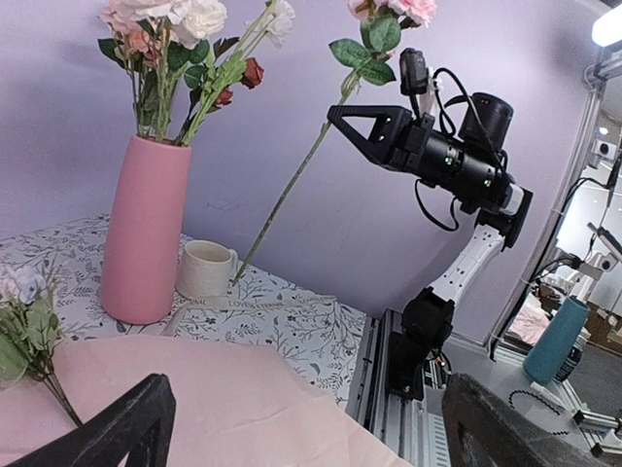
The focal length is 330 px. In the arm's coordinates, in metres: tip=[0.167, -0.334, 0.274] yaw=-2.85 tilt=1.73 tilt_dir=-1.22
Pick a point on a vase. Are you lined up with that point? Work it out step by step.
Vase: at (141, 252)
Going straight down, the gripper lands: below the image
Gap right in the image ~ -0.192 m
Gap up in the image ~ 0.305 m
Image right, in the arm's axes = (cos(yaw), sin(yaw)) = (cos(-2.85), sin(-2.85)) = (-0.958, -0.287)
Image up, in the arm's axes = (-sin(yaw), cos(yaw)) = (0.287, -0.958)
Move = gap right * image right + gap up * image up = -0.192 * (-0.958, -0.287) + 0.305 * (0.287, -0.958) = (0.271, -0.237) m
Target = tip + move = (0.167, -0.334) + (0.271, -0.237) = (0.438, -0.571) m
Length of the move = sqrt(0.271**2 + (-0.237)**2) = 0.360 m
Lined up (within 0.02 m)? 0.360 >= 0.02, so no
